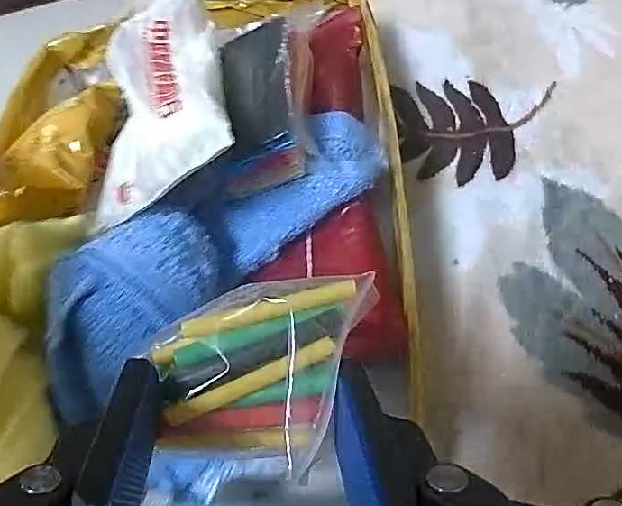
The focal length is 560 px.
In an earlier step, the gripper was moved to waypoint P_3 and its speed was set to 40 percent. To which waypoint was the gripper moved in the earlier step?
The gripper was moved to waypoint P_3.
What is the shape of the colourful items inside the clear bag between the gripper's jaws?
Long, thin sticks
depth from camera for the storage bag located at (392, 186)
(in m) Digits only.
0.202
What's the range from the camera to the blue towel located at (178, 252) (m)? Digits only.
0.179
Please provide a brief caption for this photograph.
Gripper above a box of assorted items
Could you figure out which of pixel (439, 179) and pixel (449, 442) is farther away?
pixel (439, 179)
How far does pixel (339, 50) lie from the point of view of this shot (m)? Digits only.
0.248
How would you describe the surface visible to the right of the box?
Pale fabric with a leaf pattern
